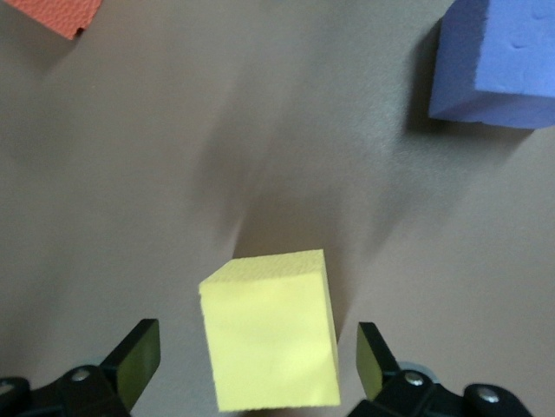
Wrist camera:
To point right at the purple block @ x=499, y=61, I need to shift 3.9 inches to the right and 5.0 inches up.
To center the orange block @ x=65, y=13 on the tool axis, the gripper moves 4.7 inches to the left and 7.0 inches up.
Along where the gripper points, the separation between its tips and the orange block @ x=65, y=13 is 2.1 inches.
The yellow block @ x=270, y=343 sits 0.3 inches from the gripper's fingertips.
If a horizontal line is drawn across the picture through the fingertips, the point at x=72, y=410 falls below it.
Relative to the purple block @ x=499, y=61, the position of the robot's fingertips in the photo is lower.
